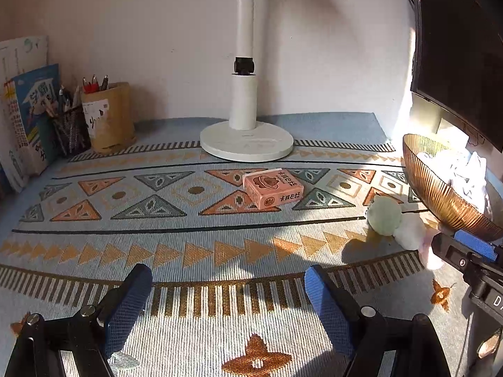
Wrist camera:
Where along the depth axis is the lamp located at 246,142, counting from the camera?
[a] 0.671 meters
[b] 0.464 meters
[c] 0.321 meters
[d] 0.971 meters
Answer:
c
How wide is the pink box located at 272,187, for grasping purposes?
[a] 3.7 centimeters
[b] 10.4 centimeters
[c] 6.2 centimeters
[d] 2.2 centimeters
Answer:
c
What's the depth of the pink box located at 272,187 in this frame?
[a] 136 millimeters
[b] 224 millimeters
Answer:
b
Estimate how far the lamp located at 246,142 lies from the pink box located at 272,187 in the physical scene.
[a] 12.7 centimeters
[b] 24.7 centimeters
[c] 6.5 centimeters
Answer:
a
